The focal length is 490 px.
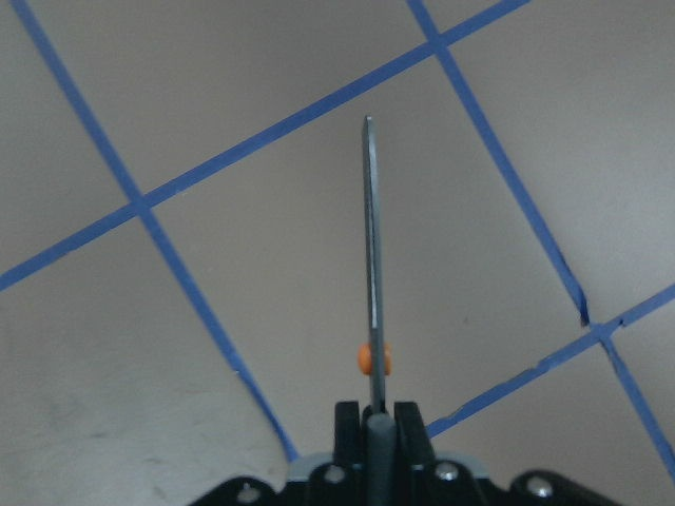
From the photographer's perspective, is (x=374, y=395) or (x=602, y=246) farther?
(x=602, y=246)

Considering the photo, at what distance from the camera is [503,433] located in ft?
1.15

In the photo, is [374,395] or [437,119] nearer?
[374,395]

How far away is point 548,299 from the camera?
1.147ft

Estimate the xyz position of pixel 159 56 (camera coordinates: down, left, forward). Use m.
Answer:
(-0.135, 0.121, 0.331)

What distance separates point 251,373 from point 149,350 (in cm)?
7.2

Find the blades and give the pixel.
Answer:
(371, 254)

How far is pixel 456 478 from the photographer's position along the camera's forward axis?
0.11 meters

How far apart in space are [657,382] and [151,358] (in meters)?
0.36

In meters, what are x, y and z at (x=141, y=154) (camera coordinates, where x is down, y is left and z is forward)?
(-0.068, 0.134, 0.333)

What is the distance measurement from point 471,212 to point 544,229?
5.4 centimetres

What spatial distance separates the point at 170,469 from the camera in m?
0.34

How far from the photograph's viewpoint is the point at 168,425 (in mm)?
340

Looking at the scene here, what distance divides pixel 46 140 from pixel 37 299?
108mm

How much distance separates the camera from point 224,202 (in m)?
0.34

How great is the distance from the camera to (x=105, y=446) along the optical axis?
1.112 ft

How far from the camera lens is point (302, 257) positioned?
1.116 ft
